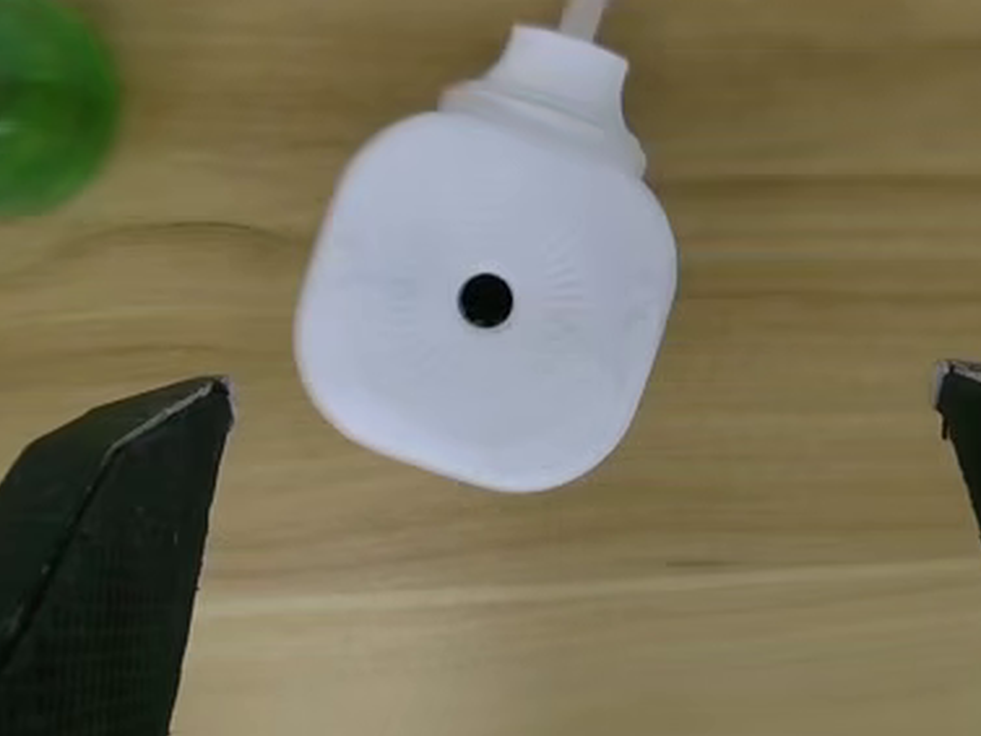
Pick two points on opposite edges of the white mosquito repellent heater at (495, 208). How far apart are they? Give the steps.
Real size ≈ 5.3 cm
Endpoints: (354, 159), (676, 272)
Size in pixels = √((676 - 354)² + (272 - 159)²) = 341 px
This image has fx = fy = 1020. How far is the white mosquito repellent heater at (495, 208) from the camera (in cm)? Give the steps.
Distance from the camera = focal length × real size / size in pixels = 1020 × 5.3 / 341 = 15.9 cm
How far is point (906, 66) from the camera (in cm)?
20.5
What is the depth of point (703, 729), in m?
0.21
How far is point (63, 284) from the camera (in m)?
0.20
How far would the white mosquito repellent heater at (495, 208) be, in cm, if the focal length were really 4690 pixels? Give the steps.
Distance from the camera = focal length × real size / size in pixels = 4690 × 5.3 / 341 = 72.9 cm
